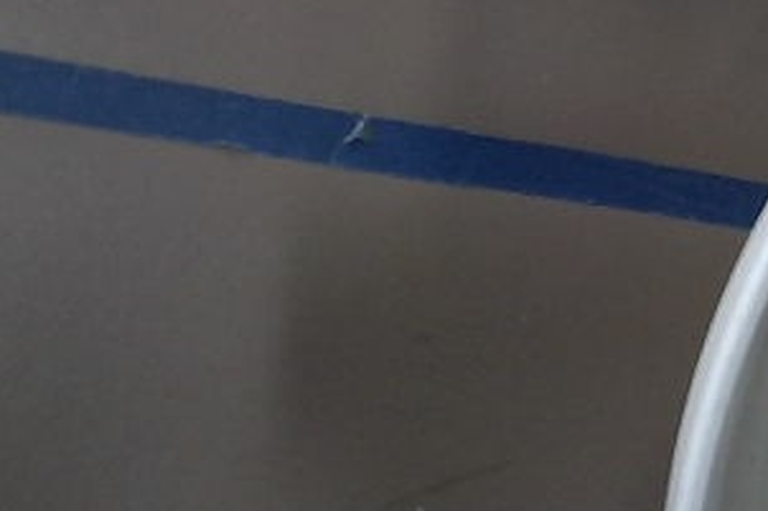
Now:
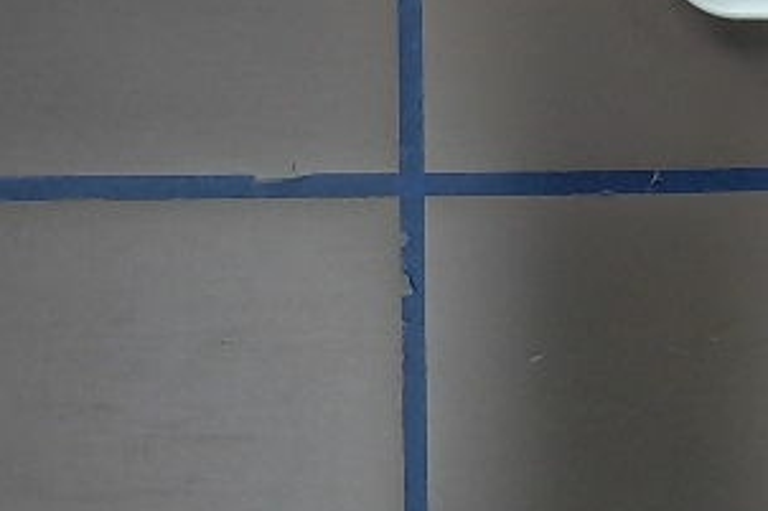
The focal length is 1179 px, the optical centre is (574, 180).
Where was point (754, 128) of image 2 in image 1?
[588, 64]
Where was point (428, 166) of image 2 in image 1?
out of view
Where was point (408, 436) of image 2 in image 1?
out of view
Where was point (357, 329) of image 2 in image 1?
out of view
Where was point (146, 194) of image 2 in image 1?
out of view
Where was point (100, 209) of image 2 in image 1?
out of view
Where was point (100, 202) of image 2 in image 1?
out of view
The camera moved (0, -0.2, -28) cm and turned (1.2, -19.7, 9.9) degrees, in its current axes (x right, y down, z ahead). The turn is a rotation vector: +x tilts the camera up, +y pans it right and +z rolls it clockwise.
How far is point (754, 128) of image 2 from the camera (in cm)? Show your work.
Match in image 1: (588, 64)
Lens distortion: small
With the camera's turn undone = (588, 64) rotated by (-1.2, 19.7, -9.9) degrees = (989, 45)
Parallax in x = 989 - 754 = 235 px
Pixels from centre = 989 - 574 = 415 px
Depth = (focal length × move right - pixels from centre × move ahead) / parallax = (1179 × 0 - 415 × (-28)) / 235 = (0 - (-11620)) / 235 = 11620 / 235 = 49.4 cm
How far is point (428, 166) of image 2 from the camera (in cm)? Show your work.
Match in image 1: out of view, so can't triangulate
Depth by eye ≈ 48.8 cm
